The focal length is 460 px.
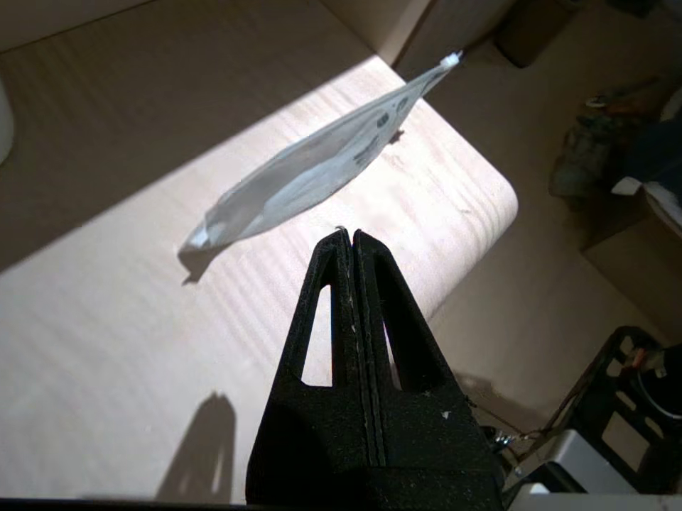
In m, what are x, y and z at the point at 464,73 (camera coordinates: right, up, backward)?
(0.434, 0.640, -1.661)

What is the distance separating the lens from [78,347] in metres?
0.254

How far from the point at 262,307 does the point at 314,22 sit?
0.966 ft

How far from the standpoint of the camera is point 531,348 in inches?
51.23

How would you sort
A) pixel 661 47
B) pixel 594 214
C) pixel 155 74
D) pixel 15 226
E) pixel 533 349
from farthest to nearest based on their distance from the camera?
pixel 661 47 > pixel 594 214 > pixel 533 349 > pixel 155 74 > pixel 15 226

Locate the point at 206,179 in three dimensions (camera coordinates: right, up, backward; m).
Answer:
(-0.098, 0.056, -0.332)

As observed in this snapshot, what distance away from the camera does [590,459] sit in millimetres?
556

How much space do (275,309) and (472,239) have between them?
189mm

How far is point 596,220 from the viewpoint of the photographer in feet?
5.201

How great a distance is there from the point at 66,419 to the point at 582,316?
1.451 meters

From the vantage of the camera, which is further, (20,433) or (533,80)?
(533,80)

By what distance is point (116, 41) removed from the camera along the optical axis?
1.153ft

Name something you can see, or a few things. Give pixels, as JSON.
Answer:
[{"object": "bag", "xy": [310, 166]}]

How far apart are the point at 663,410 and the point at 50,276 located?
0.699 meters

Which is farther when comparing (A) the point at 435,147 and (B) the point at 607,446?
(B) the point at 607,446

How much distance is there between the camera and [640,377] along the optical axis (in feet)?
2.007

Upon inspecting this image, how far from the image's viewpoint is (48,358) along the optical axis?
0.806ft

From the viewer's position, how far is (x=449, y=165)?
429 mm
